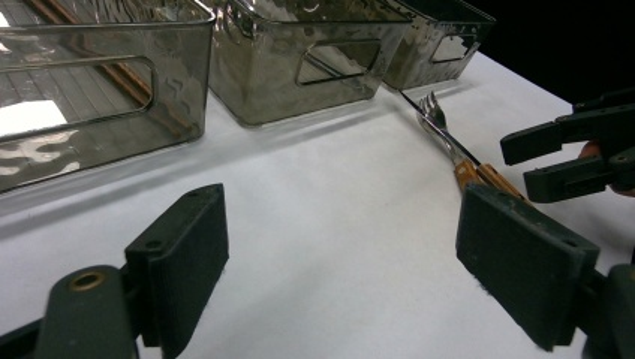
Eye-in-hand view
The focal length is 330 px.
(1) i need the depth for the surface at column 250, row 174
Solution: Roughly 20.2 cm from the viewpoint.
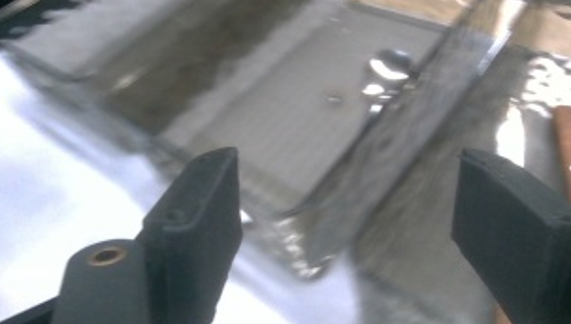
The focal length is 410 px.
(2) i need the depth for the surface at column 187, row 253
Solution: Roughly 6.7 cm from the viewpoint.
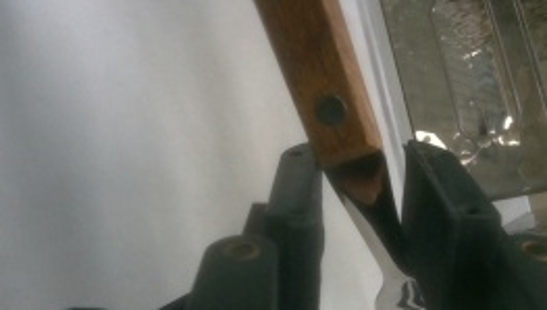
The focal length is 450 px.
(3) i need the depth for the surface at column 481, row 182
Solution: Roughly 22.9 cm from the viewpoint.
